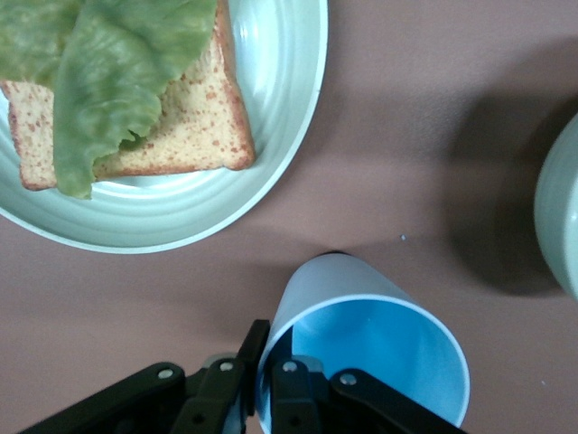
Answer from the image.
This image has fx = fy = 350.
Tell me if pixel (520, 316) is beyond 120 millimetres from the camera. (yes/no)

yes

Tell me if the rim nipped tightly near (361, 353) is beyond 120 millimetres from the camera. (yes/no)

yes

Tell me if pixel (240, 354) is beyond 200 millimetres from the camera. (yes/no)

no

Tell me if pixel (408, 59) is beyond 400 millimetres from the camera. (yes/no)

no

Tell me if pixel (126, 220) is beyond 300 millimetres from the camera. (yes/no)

no

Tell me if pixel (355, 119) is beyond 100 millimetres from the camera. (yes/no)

yes

